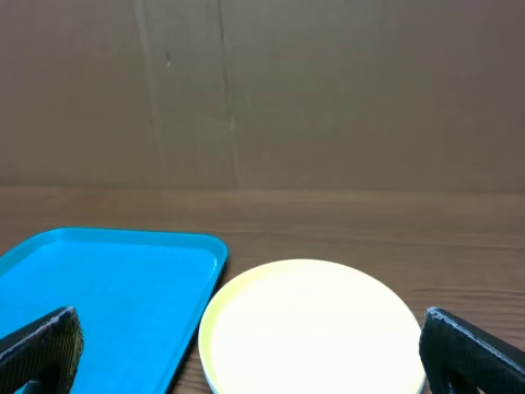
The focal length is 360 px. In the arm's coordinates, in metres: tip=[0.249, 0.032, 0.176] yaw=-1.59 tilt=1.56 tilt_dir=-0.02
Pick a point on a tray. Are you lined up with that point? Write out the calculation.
Tray: pixel (135, 278)
Going straight down, the gripper lands: below the picture
Gap right in the picture ≈ -0.151 m
Gap up in the picture ≈ 0.270 m
Picture right, in the arm's axes = (cos(yaw), sin(yaw)) = (cos(-1.59), sin(-1.59)) = (-0.019, -1.000)
Picture up, in the arm's axes = (-sin(yaw), cos(yaw)) = (1.000, -0.019)
Move = gap right × picture right + gap up × picture up = -0.151 × (-0.019, -1.000) + 0.270 × (1.000, -0.019) = (0.273, 0.146) m
Goal = tip + move = (0.249, 0.032) + (0.273, 0.146) = (0.522, 0.178) m
Length of the move = √(0.273² + 0.146²) = 0.310 m
Lined up (within 0.02 m)? 0.310 ≥ 0.02, so no
